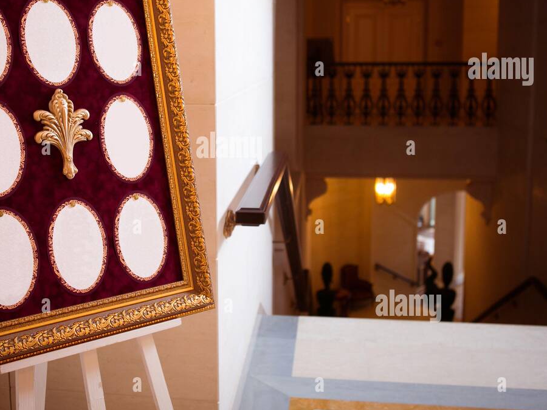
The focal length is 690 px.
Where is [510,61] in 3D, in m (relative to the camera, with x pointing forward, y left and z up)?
(8.29, -2.78, 1.69)

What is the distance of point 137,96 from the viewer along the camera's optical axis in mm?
1823

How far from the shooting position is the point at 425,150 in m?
9.60

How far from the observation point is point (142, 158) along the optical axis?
1.82m

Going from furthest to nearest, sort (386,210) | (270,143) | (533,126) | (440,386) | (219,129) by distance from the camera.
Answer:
1. (386,210)
2. (533,126)
3. (270,143)
4. (440,386)
5. (219,129)

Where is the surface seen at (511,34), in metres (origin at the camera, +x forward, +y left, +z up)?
(8.54, -2.89, 2.08)

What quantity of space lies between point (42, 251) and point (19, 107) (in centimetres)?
34

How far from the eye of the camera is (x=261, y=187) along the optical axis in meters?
3.05

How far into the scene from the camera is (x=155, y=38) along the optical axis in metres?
1.85

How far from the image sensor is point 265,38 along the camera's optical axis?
424cm

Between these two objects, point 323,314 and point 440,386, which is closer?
point 440,386

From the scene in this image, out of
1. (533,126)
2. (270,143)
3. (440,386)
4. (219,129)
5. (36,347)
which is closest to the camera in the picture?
(36,347)

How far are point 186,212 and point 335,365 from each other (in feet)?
5.56

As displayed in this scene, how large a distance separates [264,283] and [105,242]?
2855 mm

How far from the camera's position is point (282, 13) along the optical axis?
7.49 meters

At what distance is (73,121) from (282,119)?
20.8 ft

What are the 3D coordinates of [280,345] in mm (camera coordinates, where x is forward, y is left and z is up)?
(3559, -33, -715)

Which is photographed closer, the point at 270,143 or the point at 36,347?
the point at 36,347

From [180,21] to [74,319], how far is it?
1120 millimetres

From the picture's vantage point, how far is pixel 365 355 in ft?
11.2

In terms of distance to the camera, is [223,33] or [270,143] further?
[270,143]

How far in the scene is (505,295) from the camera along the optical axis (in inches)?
349

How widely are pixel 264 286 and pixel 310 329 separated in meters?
0.74
